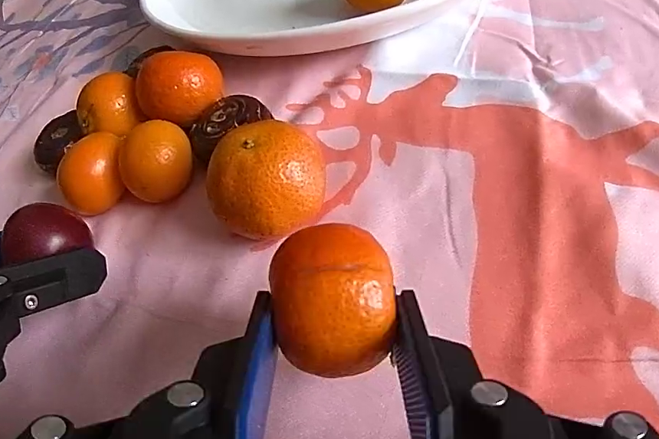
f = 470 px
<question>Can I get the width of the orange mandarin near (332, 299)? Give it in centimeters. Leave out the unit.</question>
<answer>2.9</answer>
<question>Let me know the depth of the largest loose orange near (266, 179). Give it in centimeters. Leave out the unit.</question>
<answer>16.0</answer>
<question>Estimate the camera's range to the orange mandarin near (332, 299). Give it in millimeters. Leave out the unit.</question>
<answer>106</answer>
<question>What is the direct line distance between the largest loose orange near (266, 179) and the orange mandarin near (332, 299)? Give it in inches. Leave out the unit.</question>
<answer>2.6</answer>
